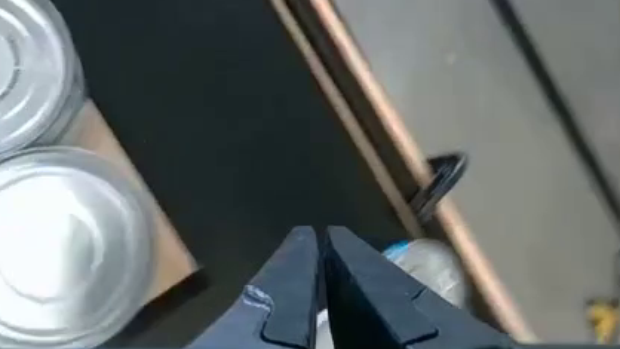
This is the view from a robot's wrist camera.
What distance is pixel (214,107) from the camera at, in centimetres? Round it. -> 43 centimetres
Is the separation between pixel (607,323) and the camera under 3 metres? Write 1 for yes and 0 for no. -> 1
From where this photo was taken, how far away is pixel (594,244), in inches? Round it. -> 62 inches
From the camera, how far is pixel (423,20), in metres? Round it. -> 1.50 metres
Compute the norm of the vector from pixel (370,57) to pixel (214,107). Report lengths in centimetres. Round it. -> 107 centimetres
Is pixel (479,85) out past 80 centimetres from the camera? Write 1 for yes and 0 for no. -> 1
